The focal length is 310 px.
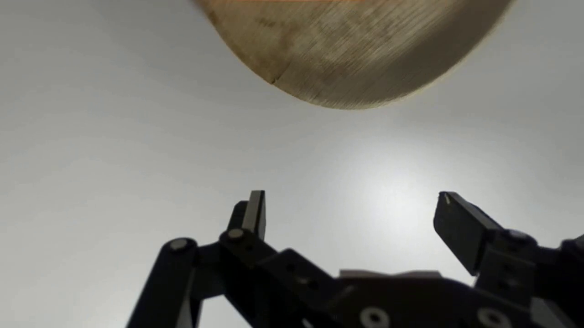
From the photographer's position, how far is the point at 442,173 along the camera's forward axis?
1.116 feet

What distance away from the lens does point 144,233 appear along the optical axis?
0.323 metres

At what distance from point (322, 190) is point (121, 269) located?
0.236 metres

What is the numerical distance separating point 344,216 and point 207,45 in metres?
0.224

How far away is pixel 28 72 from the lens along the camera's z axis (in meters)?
0.234

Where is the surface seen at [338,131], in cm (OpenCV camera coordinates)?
(4.8, -3.0, 29.7)

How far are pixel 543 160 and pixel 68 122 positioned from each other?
48.0cm

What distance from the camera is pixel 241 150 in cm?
29.2

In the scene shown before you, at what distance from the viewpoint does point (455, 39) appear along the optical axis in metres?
0.257

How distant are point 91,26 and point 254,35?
11.8 centimetres

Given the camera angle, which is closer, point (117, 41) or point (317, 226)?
point (117, 41)

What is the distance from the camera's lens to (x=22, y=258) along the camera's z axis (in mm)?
316

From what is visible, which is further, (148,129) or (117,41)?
(148,129)

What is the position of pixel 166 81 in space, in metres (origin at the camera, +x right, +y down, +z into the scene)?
(-0.097, -0.066, 0.252)

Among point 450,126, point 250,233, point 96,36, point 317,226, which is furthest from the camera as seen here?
point 317,226

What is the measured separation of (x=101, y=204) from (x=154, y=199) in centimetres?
4.9

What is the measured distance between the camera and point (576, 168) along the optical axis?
36.6 centimetres

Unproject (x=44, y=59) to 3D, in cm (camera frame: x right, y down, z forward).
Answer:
(-18.0, -7.7, 23.2)

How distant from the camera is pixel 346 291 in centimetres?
8.0

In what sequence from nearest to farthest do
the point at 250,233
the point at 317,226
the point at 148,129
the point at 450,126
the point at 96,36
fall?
the point at 250,233, the point at 96,36, the point at 148,129, the point at 450,126, the point at 317,226

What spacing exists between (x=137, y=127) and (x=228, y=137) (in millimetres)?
77

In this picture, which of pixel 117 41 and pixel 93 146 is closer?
pixel 117 41

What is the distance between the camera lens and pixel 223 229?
33.5cm
